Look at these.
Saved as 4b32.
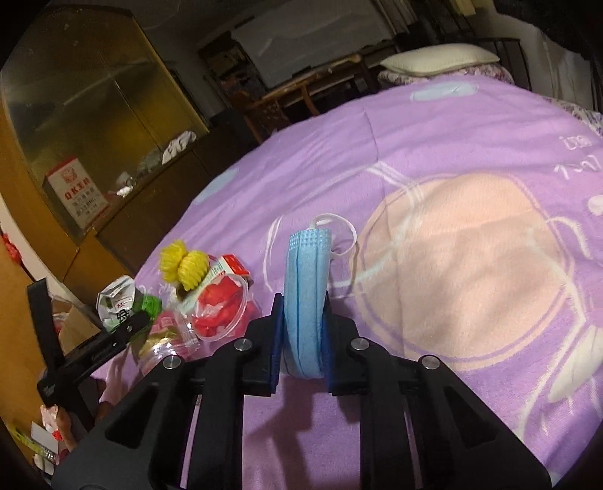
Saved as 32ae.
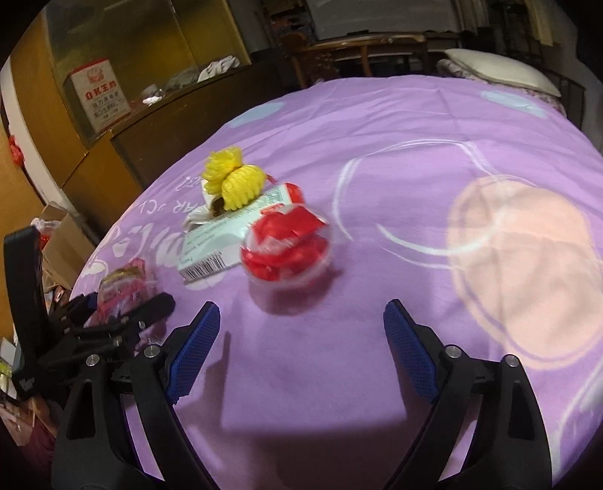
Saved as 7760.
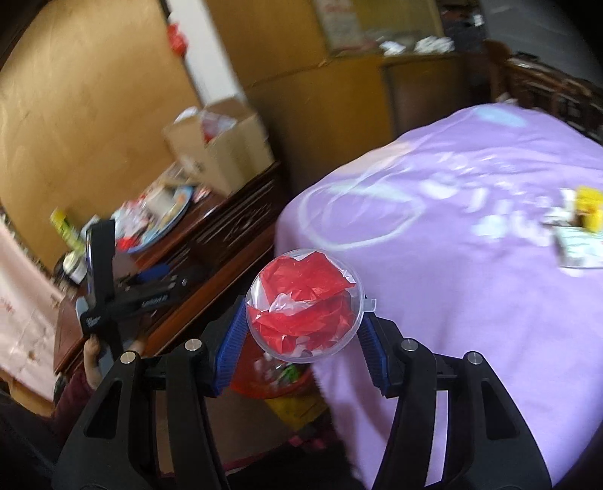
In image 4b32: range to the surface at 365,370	67mm
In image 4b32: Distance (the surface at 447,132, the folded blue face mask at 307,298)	258mm
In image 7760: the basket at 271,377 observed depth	411mm
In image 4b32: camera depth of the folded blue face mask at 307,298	107mm
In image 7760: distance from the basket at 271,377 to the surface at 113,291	355mm
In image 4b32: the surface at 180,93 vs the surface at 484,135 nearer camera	the surface at 484,135
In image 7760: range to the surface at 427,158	300mm
